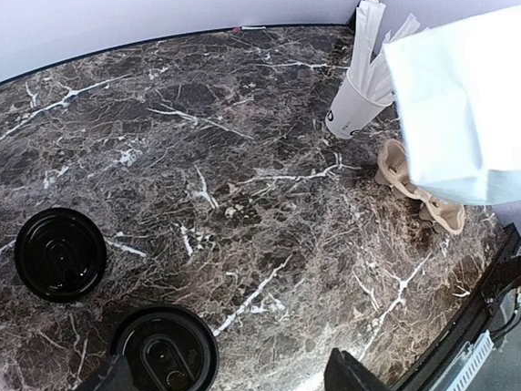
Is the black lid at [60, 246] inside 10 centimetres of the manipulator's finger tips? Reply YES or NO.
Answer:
NO
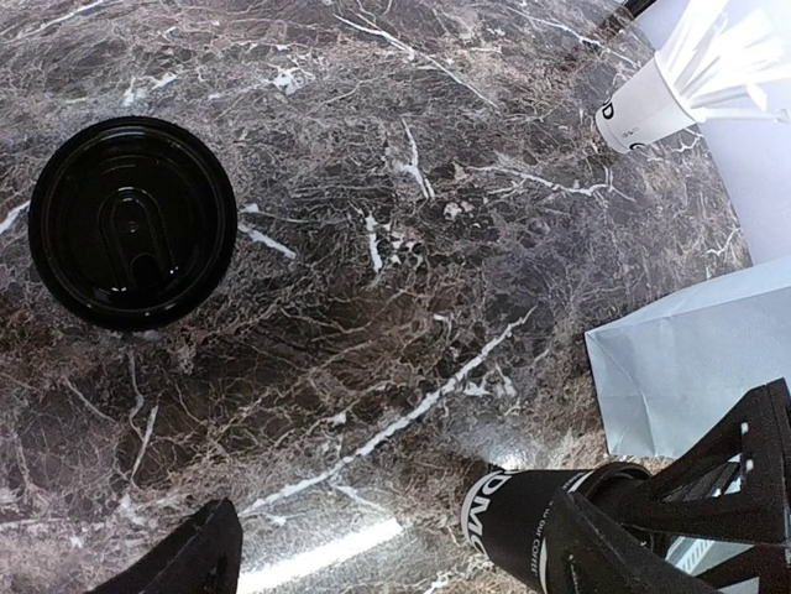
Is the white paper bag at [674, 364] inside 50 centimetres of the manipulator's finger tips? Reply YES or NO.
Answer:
YES
